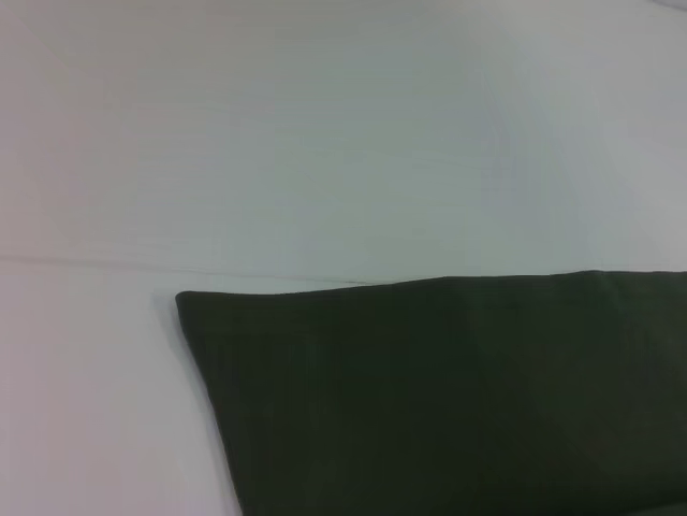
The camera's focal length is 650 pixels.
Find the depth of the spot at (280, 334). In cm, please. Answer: about 27.7 centimeters
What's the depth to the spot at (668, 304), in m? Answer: about 0.380 meters
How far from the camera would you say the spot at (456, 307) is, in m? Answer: about 0.323 meters
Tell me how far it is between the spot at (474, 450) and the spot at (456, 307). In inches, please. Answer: about 3.1 inches
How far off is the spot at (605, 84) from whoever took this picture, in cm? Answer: about 60.8 centimeters
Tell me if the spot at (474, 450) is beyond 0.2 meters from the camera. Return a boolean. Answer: true
